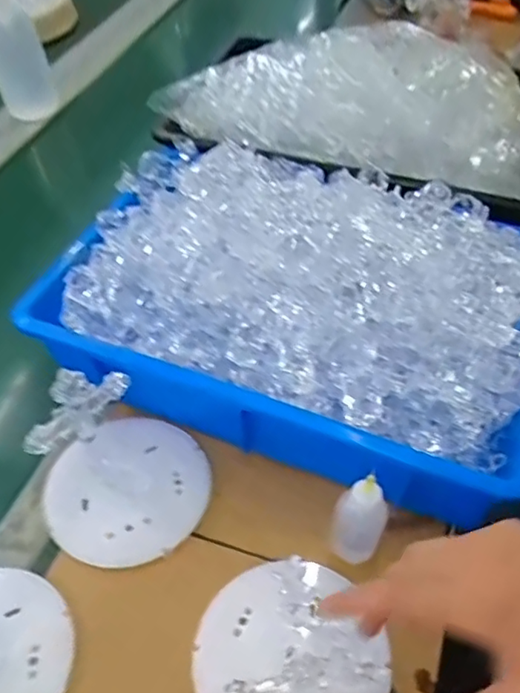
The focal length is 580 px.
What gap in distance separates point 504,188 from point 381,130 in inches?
5.56

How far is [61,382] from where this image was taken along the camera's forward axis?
39.1 centimetres

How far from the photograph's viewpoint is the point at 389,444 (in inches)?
15.36

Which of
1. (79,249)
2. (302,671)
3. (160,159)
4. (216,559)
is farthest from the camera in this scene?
(160,159)

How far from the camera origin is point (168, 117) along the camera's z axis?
66.3 centimetres

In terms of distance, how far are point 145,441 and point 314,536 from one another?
16.1 centimetres

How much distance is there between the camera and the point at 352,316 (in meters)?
0.429

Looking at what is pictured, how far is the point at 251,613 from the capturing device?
0.393 m

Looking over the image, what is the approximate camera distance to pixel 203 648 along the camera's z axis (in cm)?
38.3

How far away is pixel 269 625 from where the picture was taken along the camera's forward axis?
387 mm

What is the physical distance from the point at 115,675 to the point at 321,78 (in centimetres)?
53.5

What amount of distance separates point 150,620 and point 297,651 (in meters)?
0.106

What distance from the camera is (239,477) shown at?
48.3 cm

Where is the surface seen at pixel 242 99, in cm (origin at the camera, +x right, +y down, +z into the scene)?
(-1.8, -24.7, 62.1)

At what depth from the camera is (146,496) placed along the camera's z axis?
45.8cm

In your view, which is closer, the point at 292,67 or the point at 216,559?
the point at 216,559

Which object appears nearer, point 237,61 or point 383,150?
point 383,150

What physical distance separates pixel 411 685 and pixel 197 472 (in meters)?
0.224

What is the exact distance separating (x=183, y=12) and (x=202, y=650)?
1788 mm

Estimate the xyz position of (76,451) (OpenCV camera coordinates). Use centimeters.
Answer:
(-15.0, 8.7, 47.6)

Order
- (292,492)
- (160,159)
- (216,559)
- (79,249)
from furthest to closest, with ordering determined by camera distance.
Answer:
(160,159), (79,249), (292,492), (216,559)

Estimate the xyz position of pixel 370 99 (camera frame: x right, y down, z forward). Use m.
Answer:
(0.103, -0.228, 0.570)

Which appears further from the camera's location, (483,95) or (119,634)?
(483,95)
